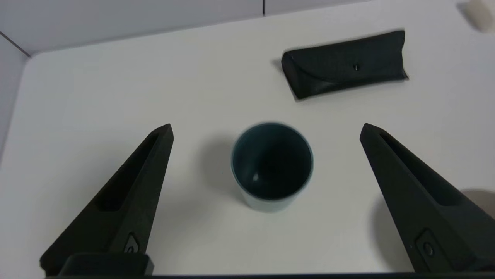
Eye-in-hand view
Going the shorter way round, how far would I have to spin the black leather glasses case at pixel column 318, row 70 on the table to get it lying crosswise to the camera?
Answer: 9 degrees
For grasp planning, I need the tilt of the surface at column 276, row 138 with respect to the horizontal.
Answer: 84 degrees
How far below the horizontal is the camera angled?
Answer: 66 degrees
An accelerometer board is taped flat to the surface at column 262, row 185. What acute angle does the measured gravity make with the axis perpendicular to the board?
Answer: 3 degrees
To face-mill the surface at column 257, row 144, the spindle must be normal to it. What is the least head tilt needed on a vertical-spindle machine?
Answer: 85 degrees
